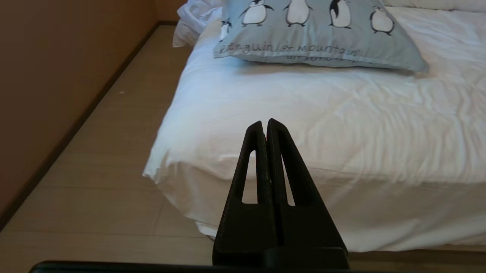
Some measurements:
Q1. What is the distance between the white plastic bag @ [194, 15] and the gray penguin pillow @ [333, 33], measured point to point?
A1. Best guess: 80.7 centimetres.

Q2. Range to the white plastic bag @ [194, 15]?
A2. Estimated at 120.4 centimetres.

